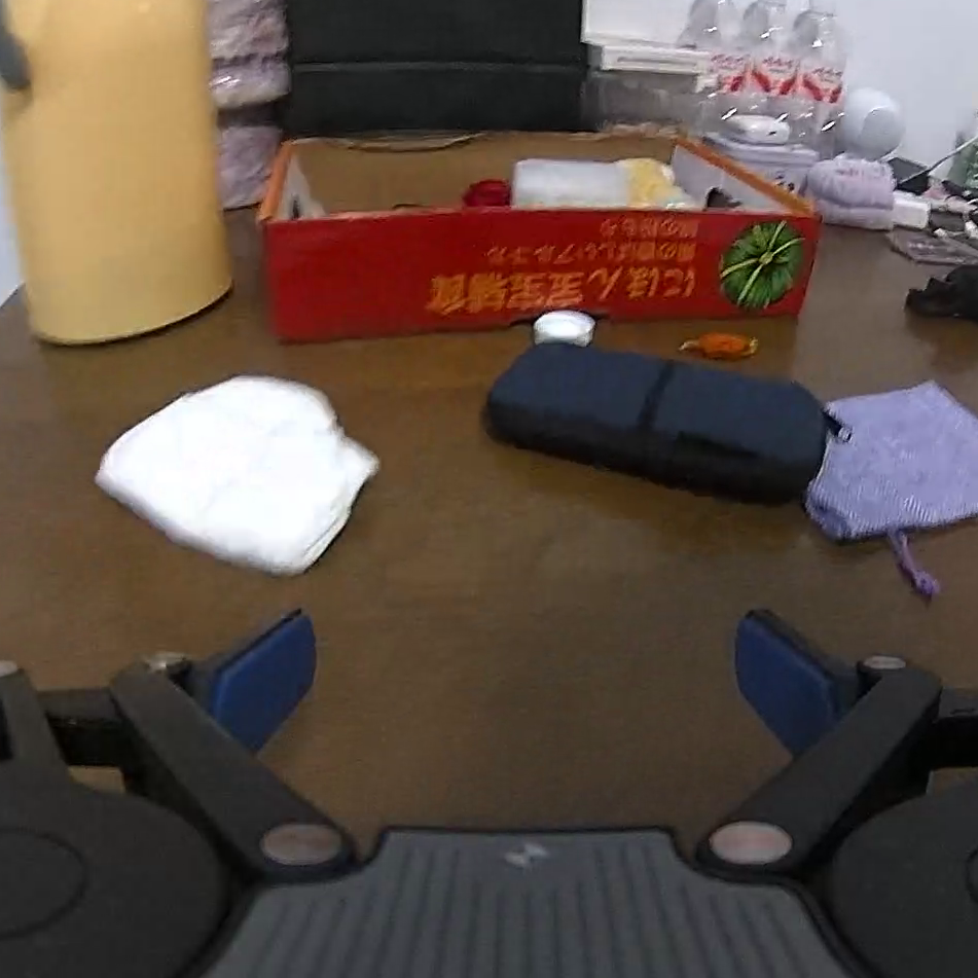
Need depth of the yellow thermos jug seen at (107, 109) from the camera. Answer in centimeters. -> It's about 33.0 centimeters away.
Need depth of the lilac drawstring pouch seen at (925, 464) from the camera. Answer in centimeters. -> It's about 31.7 centimeters away.
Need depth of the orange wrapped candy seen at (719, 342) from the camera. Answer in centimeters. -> It's about 40.3 centimeters away.
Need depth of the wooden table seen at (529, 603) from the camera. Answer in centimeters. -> It's about 24.6 centimeters away.
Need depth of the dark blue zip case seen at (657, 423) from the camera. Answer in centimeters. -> It's about 29.4 centimeters away.
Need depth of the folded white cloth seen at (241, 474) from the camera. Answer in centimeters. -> It's about 26.7 centimeters away.
